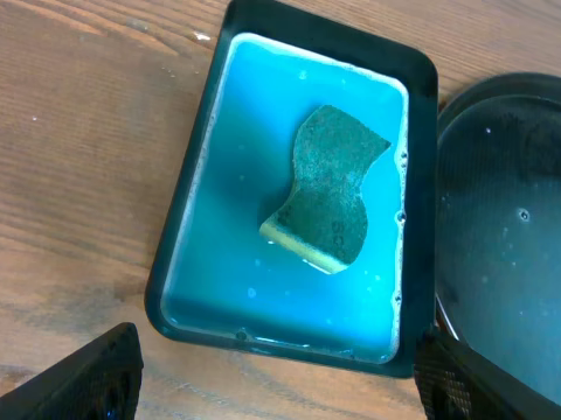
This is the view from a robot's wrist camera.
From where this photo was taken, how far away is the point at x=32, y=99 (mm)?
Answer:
~272 mm
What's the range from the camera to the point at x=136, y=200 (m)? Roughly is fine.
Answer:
~0.27 m
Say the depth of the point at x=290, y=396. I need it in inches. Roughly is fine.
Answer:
~10 in
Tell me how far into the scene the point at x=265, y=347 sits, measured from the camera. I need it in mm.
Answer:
~252 mm
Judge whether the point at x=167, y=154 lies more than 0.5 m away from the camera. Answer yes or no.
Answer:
no
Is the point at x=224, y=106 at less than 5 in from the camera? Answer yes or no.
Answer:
no
